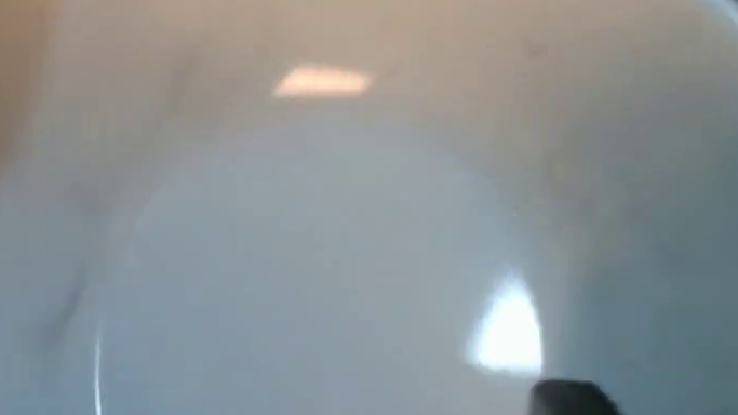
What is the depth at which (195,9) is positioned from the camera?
13.0cm

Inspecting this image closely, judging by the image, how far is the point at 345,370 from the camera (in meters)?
0.133

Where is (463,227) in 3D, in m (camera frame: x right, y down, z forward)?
(0.013, 0.003, 0.132)

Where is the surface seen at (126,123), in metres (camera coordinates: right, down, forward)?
(-0.034, -0.012, 0.134)

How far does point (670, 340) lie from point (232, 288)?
5.8 centimetres

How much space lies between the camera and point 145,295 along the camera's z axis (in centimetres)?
13.6

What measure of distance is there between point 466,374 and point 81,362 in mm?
53

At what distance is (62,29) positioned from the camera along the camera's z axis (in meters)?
0.129

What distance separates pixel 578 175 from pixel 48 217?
0.234 ft

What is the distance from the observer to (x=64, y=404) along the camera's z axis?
0.133 m

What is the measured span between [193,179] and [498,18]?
47mm

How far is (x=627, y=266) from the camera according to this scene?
0.124m

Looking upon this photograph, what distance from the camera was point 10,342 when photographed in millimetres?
131

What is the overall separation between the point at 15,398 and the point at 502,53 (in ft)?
0.260

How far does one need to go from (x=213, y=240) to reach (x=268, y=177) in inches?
0.46

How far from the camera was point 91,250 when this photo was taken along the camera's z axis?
0.136 meters

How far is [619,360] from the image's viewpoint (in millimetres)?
124

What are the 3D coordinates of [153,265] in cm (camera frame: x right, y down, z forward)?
(-3.0, 0.8, 13.6)
